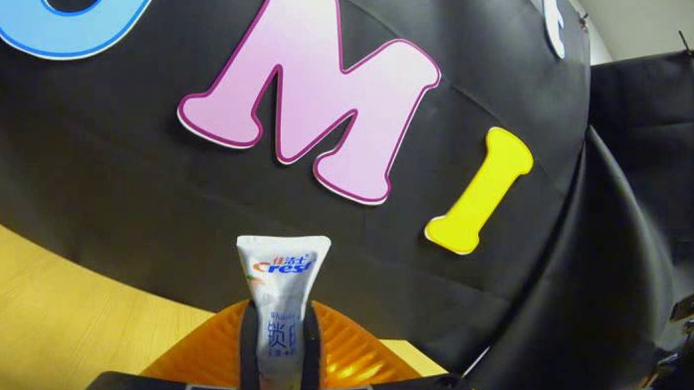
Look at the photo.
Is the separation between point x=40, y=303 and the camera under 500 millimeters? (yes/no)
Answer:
yes
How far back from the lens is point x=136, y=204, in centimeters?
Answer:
Depth: 38.2 centimeters.
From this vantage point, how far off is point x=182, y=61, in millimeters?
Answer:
Roughly 334 millimeters.
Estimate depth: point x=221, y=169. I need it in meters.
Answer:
Point x=221, y=169 sits about 0.411 meters away.
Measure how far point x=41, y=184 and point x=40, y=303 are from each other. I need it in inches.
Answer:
8.1 inches
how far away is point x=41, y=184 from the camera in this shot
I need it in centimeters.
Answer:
Approximately 30.7 centimeters.
